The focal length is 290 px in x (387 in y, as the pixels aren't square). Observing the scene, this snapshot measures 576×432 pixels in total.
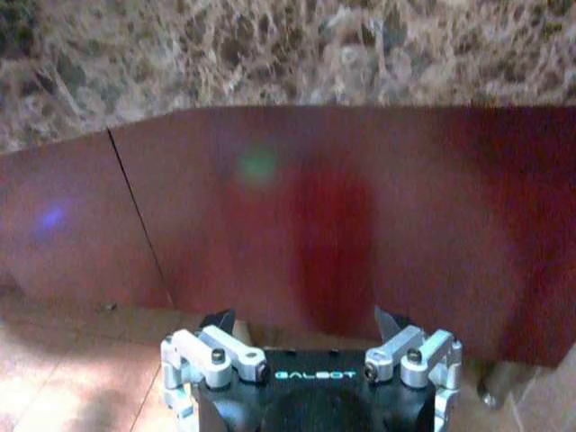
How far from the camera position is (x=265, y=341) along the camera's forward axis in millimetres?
819
